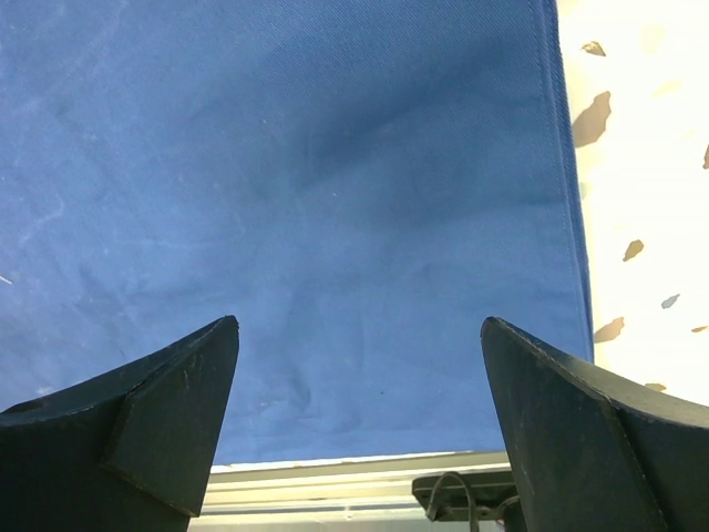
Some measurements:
Prompt: Q: distance between pixel (177,229) and pixel (19,314) in centimeters?
Response: 13.8cm

Prompt: Is pixel (78,293) or is pixel (434,512) the farther one from the camera?
Response: Pixel (434,512)

Prompt: Tell which is farther away: pixel (428,90) or pixel (177,229).
Response: Pixel (177,229)

